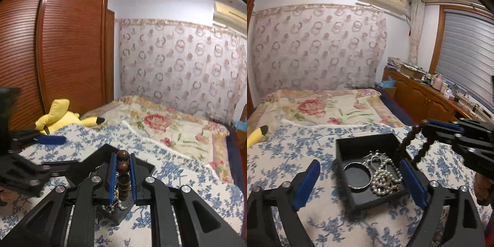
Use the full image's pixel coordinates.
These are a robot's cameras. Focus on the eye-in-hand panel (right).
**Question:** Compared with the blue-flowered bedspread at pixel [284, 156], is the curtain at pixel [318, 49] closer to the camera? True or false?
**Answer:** false

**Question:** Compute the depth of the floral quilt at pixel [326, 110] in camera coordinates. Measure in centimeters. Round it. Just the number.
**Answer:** 92

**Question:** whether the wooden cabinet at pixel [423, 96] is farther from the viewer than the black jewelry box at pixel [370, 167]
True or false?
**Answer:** true

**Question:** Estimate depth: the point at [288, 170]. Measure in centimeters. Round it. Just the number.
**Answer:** 18

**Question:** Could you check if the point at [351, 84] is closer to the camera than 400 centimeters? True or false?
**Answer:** true

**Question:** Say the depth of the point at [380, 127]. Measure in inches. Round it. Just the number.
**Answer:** 26

